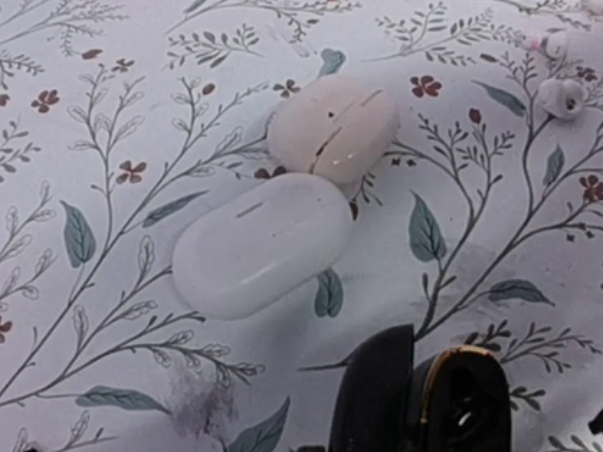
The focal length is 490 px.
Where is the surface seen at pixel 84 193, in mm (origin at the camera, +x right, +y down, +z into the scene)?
(-95, -14, 201)

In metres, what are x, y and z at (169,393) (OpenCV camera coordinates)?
(-0.046, 0.057, 0.157)

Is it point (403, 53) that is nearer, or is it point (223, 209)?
point (223, 209)

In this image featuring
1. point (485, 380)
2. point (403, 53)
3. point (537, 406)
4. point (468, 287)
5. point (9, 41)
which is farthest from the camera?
point (9, 41)

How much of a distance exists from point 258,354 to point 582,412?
4.64 inches

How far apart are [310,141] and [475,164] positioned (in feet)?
0.249

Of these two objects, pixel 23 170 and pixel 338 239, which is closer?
pixel 338 239

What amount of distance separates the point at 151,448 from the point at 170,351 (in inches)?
1.36

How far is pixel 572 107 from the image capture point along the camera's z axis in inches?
8.60

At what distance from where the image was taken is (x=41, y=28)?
0.269 metres

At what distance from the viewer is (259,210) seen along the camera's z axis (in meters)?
0.166

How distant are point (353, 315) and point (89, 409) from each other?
0.100 m

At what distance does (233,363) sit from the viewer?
6.41 inches

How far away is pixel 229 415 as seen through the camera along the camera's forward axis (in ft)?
0.504

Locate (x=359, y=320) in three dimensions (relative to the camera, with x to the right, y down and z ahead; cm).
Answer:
(2.0, 3.3, 17.0)

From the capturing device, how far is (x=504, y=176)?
20.2 centimetres

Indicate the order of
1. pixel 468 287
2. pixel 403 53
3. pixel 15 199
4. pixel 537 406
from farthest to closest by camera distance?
pixel 403 53 > pixel 15 199 > pixel 468 287 > pixel 537 406

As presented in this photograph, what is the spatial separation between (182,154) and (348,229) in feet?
0.280

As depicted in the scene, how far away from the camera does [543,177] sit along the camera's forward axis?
20.1cm

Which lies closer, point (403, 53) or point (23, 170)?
point (23, 170)

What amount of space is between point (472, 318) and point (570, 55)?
0.608 feet

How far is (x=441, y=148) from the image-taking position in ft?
0.688

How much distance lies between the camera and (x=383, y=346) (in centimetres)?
10.0
